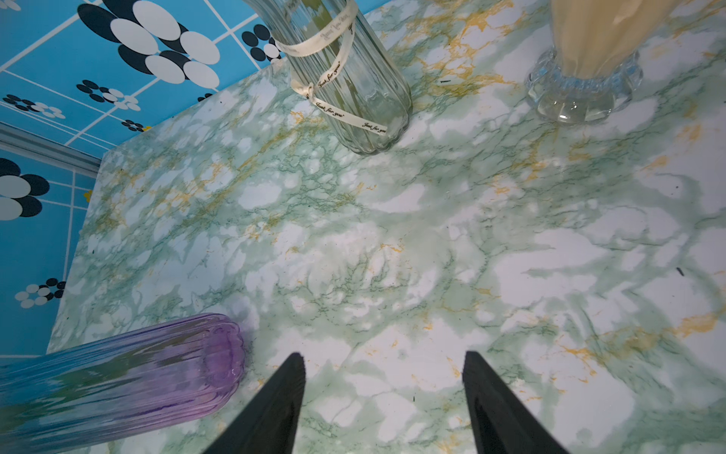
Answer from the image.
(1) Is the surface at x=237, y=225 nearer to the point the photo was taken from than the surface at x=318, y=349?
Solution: no
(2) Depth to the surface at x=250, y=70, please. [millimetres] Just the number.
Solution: 472
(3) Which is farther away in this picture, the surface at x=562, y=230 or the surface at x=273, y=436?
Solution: surface at x=562, y=230
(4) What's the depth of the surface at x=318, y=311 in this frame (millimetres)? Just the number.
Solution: 291
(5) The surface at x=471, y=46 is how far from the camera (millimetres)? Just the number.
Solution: 308
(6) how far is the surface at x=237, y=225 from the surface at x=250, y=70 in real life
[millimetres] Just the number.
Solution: 286
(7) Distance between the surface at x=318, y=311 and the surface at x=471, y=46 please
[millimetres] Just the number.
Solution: 347
